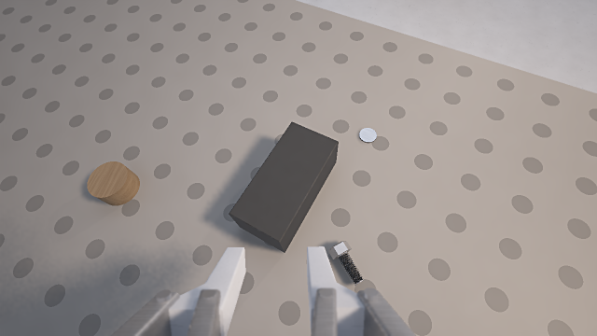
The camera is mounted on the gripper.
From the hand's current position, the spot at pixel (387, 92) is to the right.
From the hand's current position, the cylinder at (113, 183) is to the left.
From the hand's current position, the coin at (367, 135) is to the right.
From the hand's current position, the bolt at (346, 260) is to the right.
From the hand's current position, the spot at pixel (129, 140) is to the left.
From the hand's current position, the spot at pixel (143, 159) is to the left.
